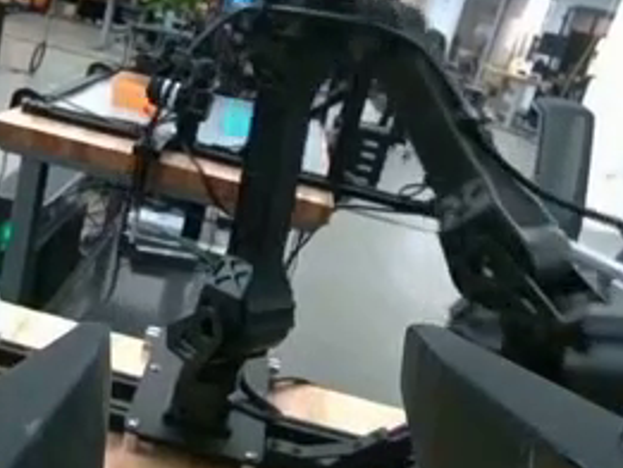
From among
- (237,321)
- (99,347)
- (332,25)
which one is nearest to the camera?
(99,347)

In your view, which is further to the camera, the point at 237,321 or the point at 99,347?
the point at 237,321

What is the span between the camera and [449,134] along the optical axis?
1.961 ft

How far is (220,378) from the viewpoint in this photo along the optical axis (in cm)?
68.6

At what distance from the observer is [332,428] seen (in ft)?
2.427

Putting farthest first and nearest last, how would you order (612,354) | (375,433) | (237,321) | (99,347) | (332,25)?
(375,433) > (237,321) > (332,25) > (612,354) > (99,347)

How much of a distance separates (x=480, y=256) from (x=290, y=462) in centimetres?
26.9

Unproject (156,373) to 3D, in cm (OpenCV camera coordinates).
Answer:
(-15.4, 13.7, 74.8)

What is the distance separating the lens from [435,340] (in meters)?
0.101

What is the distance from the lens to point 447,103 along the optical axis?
60.0 cm

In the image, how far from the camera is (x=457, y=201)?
0.585m

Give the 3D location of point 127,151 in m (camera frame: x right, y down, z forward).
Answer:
(-0.404, -0.180, 1.654)

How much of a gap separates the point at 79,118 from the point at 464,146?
1381mm

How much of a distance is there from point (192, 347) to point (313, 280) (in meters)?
2.930

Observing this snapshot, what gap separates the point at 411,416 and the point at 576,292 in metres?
0.463

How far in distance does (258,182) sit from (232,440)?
234mm

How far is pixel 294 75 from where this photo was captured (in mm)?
609

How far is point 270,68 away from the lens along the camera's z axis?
1.998 feet

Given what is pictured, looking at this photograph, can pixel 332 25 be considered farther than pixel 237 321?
No

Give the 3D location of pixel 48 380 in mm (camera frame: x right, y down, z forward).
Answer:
(-29, 16, 81)

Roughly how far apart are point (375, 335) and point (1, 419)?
10.411 feet

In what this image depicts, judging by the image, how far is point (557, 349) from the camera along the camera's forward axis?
0.530 meters

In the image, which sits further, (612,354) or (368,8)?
(368,8)
